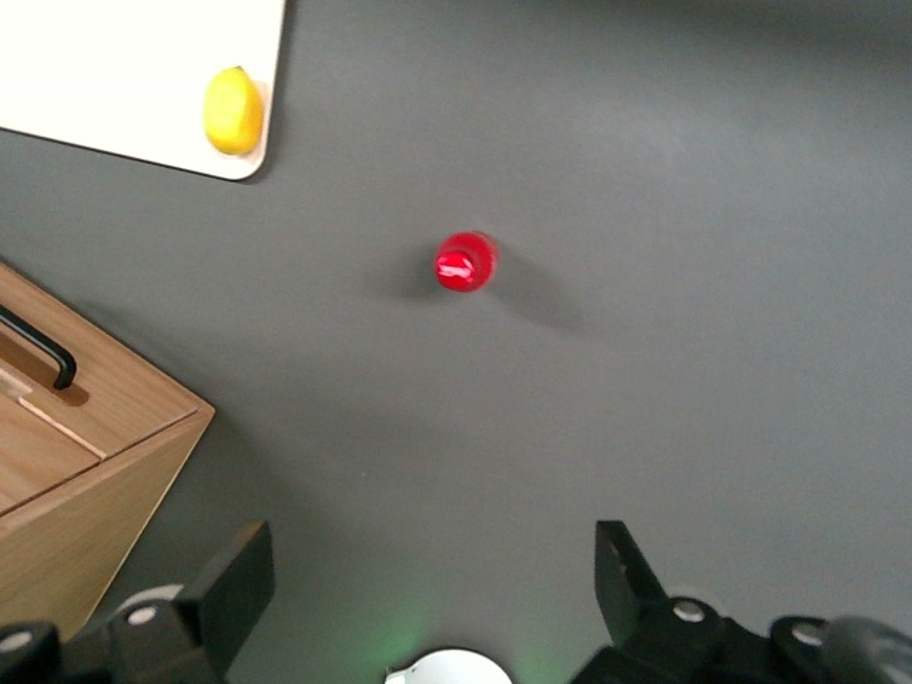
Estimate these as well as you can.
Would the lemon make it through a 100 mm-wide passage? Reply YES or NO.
YES
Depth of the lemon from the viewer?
523 mm
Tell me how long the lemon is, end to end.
81 mm
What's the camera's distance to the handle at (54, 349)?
500 mm
